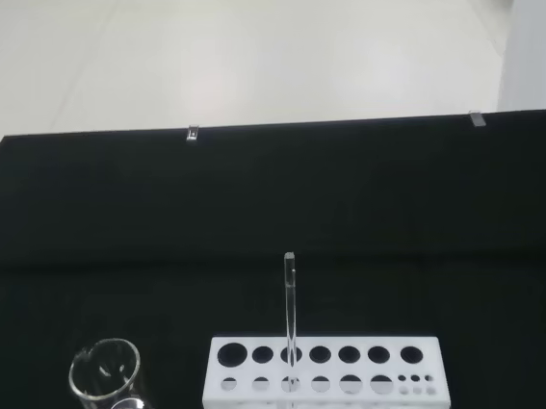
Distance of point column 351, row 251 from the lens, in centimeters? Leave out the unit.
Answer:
80.3
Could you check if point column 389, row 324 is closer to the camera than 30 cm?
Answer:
No.
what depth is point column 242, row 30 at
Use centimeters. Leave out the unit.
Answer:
290.0
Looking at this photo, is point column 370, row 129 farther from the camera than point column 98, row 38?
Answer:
No.
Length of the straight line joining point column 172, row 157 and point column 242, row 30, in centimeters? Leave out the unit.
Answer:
205.6
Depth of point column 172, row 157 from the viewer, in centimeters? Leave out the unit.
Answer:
99.7
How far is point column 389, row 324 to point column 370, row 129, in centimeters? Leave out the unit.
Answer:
42.5
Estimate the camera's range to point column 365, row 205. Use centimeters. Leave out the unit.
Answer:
87.4
